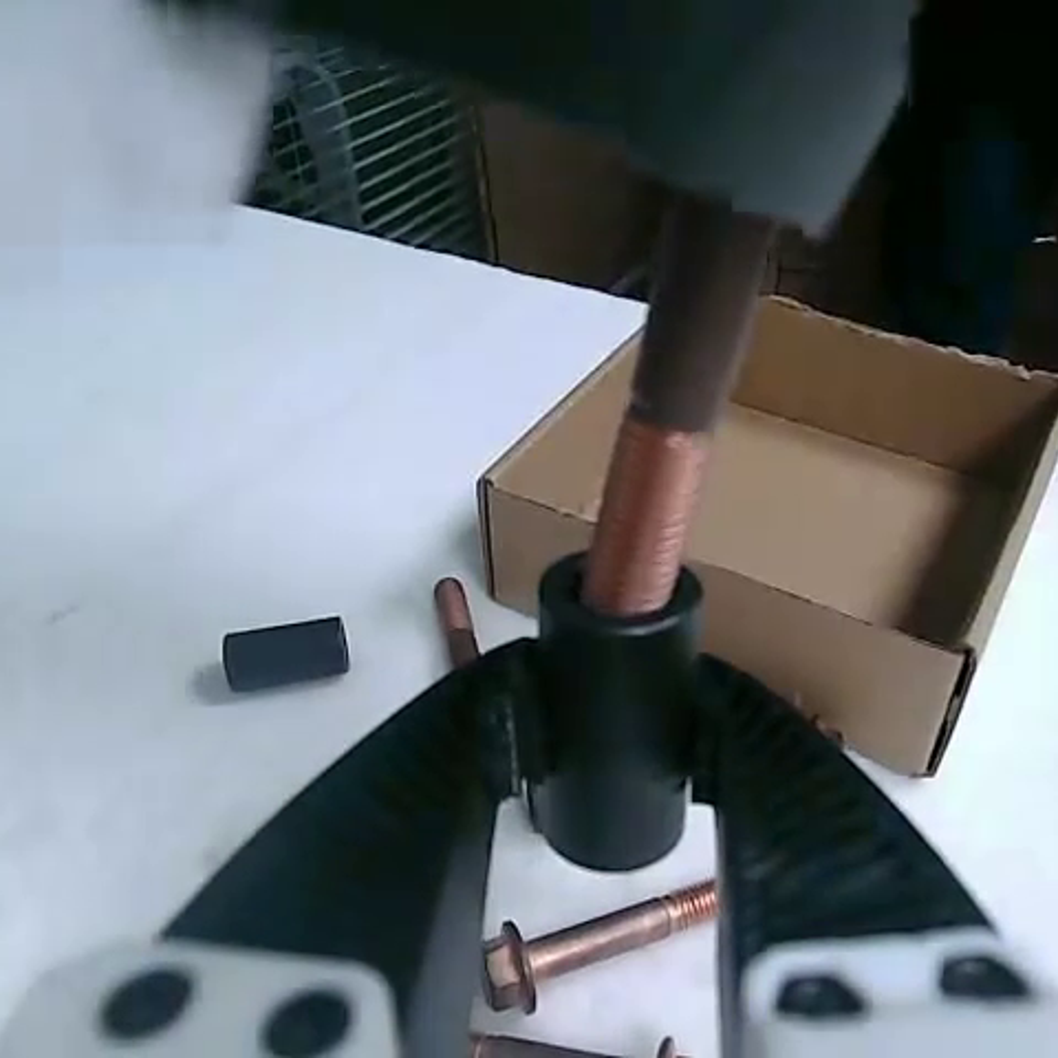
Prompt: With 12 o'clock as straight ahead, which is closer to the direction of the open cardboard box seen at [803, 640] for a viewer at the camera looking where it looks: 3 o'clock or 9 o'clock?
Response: 3 o'clock

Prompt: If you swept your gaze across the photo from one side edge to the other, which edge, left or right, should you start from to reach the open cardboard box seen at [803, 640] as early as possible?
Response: Right

